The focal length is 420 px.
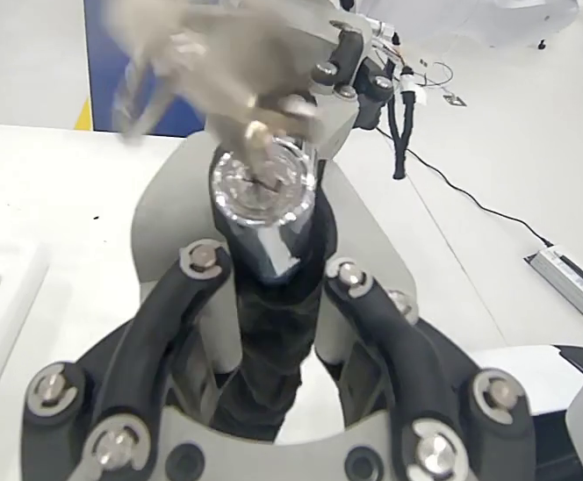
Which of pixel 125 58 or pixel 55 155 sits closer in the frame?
pixel 55 155

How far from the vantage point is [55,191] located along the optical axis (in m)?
0.523

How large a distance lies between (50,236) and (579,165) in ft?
8.603

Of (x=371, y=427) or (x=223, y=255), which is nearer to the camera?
(x=371, y=427)

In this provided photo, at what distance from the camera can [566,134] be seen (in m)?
2.546

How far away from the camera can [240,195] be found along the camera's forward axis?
3.78 inches

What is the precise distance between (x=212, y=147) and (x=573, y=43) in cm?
563.7

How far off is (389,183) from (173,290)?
1773mm

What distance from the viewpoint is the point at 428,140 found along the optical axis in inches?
83.52

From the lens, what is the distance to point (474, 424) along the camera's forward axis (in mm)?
73

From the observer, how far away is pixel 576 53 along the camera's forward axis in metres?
4.062

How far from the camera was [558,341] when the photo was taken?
1.379 m

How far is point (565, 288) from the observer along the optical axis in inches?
58.88

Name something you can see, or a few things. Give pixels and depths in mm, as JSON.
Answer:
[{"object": "key", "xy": [261, 137], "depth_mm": 92}, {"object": "lock", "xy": [265, 193], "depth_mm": 95}]

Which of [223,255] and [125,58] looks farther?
[125,58]

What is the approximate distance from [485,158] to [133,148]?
6.424 ft

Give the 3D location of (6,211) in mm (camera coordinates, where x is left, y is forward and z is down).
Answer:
(341, 485, -33)

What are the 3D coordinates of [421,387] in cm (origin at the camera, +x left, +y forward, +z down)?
(-2.1, 7.3, 2.4)
